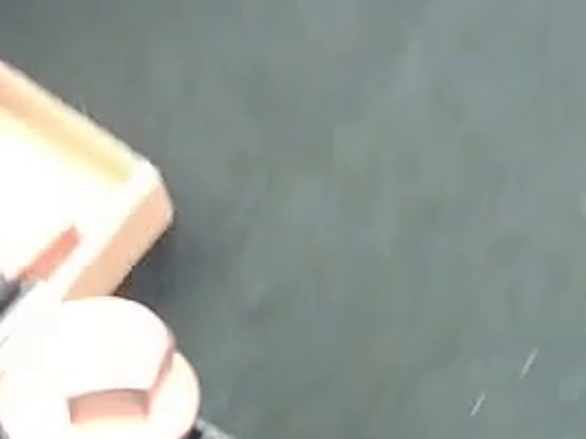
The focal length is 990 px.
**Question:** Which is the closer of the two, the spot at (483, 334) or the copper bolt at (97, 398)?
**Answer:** The copper bolt at (97, 398), I think.

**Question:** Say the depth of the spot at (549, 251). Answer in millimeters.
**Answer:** Estimated at 356 millimeters.

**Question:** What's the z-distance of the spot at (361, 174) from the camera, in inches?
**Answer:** That's 14.8 inches.

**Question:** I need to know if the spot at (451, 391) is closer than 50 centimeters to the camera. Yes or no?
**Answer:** yes

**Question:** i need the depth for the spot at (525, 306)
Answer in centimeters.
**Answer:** The spot at (525, 306) sits about 34.9 centimeters away.

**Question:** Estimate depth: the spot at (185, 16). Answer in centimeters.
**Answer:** Close to 41.5 centimeters.

